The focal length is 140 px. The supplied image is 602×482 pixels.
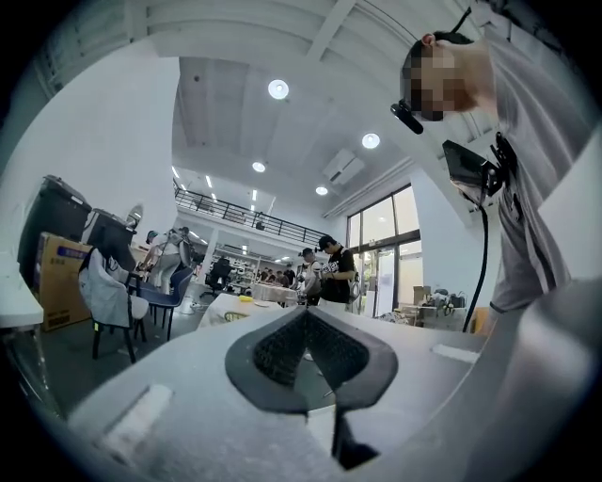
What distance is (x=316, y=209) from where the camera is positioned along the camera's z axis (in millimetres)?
7573

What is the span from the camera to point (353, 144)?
4.261m

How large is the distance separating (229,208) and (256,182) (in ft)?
5.776

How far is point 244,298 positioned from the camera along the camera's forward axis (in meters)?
1.264

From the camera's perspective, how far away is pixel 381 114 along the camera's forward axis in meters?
0.947

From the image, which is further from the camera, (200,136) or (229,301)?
(200,136)

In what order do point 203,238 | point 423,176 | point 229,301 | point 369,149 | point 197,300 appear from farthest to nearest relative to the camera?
point 203,238
point 369,149
point 423,176
point 197,300
point 229,301

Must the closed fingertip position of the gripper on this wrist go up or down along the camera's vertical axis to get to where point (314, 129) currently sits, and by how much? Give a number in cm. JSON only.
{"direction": "up", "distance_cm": 373.2}

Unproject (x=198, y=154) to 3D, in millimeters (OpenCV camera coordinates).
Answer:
(-4811, -3821, 5064)

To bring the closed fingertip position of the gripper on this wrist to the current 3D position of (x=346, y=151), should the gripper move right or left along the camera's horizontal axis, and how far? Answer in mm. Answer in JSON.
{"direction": "right", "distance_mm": 1440}

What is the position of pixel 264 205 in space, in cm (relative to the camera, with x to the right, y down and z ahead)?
(-215.6, -183.0, 769.1)

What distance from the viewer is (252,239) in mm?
5870

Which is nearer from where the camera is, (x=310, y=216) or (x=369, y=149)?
(x=369, y=149)

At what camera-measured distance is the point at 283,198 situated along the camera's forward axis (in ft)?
23.308

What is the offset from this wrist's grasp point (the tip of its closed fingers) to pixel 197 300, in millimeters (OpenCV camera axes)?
(-2559, 1449, 2678)

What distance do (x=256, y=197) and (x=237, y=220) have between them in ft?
6.287

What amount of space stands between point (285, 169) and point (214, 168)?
10.792ft

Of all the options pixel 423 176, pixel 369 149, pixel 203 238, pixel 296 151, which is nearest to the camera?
pixel 423 176

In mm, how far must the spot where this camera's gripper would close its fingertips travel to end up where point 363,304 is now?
5360

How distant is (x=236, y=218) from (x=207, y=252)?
183.4cm

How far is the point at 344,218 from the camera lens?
6649 mm

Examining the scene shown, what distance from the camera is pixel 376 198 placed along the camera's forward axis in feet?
17.124

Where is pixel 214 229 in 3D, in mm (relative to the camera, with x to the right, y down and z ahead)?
(-3594, -371, 5236)

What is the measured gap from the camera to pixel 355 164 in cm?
447.1

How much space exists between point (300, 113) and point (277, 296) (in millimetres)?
5186

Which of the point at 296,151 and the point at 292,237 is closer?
the point at 296,151

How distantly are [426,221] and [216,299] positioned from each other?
177.83 inches
